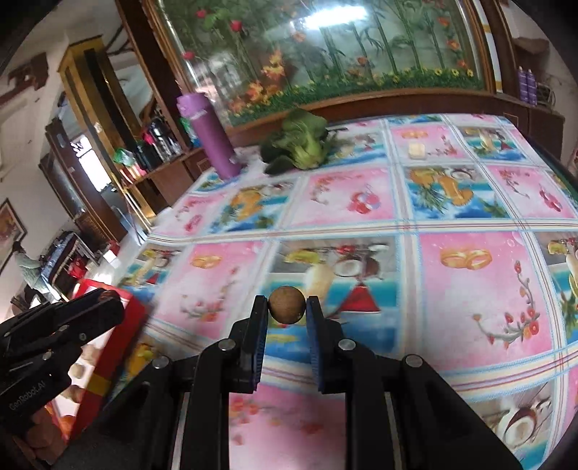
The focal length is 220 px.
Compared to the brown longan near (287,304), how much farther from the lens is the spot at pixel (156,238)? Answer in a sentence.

The spot at pixel (156,238) is more remote from the camera than the brown longan near (287,304) by 10.2 in.

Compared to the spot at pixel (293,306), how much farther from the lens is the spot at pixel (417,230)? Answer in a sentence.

The spot at pixel (417,230) is more remote from the camera than the spot at pixel (293,306) by 3.0 in.

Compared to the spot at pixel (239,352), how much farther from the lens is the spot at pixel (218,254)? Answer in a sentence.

The spot at pixel (218,254) is more remote from the camera than the spot at pixel (239,352) by 7.8 in.

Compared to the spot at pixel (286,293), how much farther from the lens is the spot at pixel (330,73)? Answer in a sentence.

The spot at pixel (330,73) is more remote from the camera than the spot at pixel (286,293) by 32.0 in.

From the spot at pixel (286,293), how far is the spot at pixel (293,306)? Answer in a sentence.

Between the spot at pixel (286,293) and the spot at pixel (293,306), the distance is 0.3 in.

